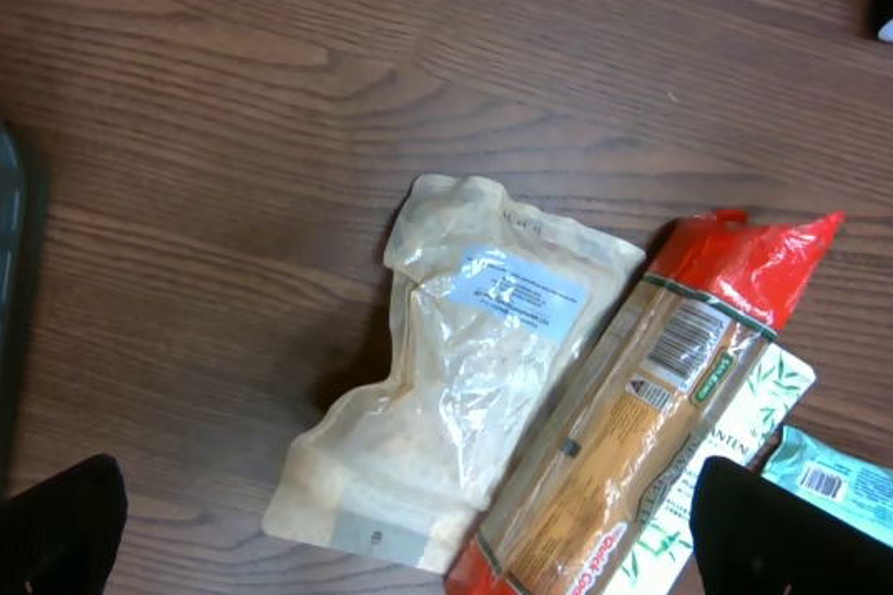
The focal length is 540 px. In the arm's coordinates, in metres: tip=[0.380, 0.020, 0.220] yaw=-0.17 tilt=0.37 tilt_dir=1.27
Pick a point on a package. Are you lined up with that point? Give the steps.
Package: pixel (509, 276)
Going straight down, the gripper lands at: (378, 320)
Error right in the image ≈ 0.068 m
Error up in the image ≈ 0.028 m
Image right, in the arm's axes = (cos(yaw), sin(yaw)) = (cos(-0.17), sin(-0.17)) = (0.986, -0.169)
Image up, in the arm's axes = (-sin(yaw), cos(yaw)) = (0.169, 0.986)
Move = error right × image right + error up × image up = 0.068 × (0.986, -0.169) + 0.028 × (0.169, 0.986) = (0.072, 0.016) m
New position = tip + move = (0.380, 0.020) + (0.072, 0.016) = (0.452, 0.036) m
Distance to move = √(0.072² + 0.016²) = 0.074 m
Lined up (within 0.02 m)? 0.074 ≥ 0.02, so no
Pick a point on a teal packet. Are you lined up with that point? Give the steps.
Teal packet: pixel (857, 489)
Going straight down, the gripper lands at: (378, 320)
Error right in the image ≈ 0.297 m
Error up in the image ≈ -0.103 m
Image right, in the arm's axes = (cos(yaw), sin(yaw)) = (cos(-0.17), sin(-0.17)) = (0.986, -0.169)
Image up, in the arm's axes = (-sin(yaw), cos(yaw)) = (0.169, 0.986)
Move = error right × image right + error up × image up = 0.297 × (0.986, -0.169) + (-0.103) × (0.169, 0.986) = (0.275, -0.152) m
New position = tip + move = (0.380, 0.020) + (0.275, -0.152) = (0.655, -0.132) m
Distance to move = √(0.275² + (-0.152)²) = 0.314 m
Lined up (within 0.02 m)? 0.314 ≥ 0.02, so no
